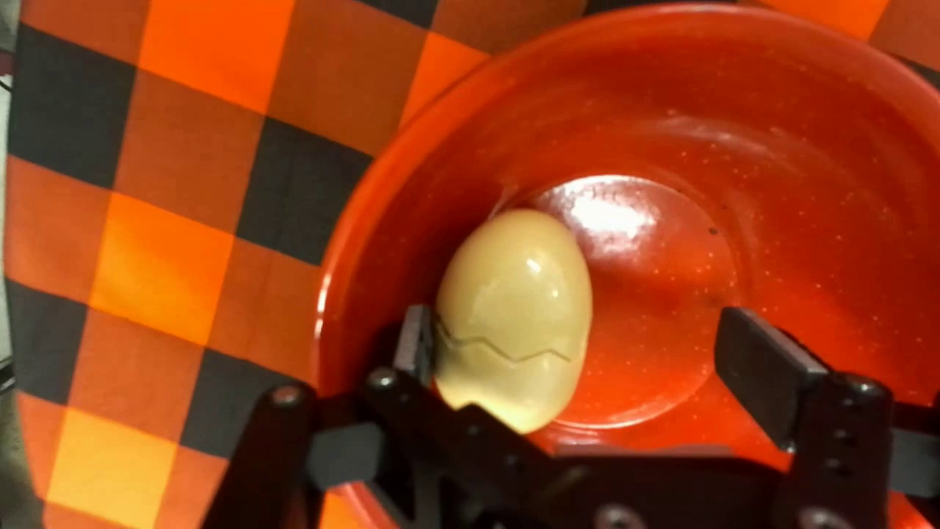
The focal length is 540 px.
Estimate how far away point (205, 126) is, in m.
0.173
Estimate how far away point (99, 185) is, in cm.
17.9
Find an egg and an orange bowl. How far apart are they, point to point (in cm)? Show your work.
Egg: at (514, 292), depth: about 14.9 cm
Orange bowl: at (720, 137), depth: about 14.8 cm
Offset in the image plane: about 7.1 cm
Depth offset = 14.9 - 14.8 = 0.1 cm
Distance = sqrt(offset in the image plane^2 + depth offset^2) = sqrt(7.1^2 + 0.1^2) = 7.1 cm
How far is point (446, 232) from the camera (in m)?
0.162
